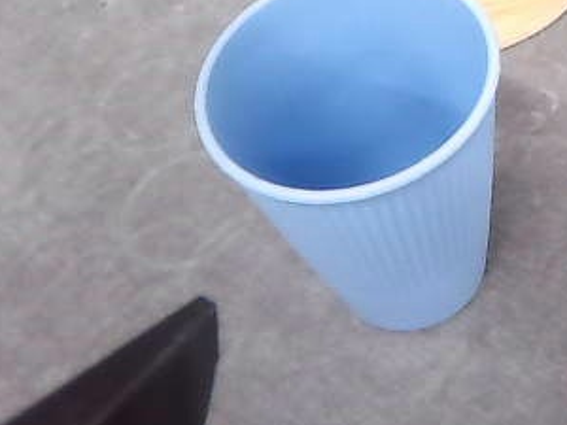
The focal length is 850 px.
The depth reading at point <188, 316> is 4.8 inches.
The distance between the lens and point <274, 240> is 13.2 inches.
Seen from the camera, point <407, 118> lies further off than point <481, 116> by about 3.1 inches.
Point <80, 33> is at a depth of 17.1 inches.
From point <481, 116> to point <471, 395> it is 4.4 inches.
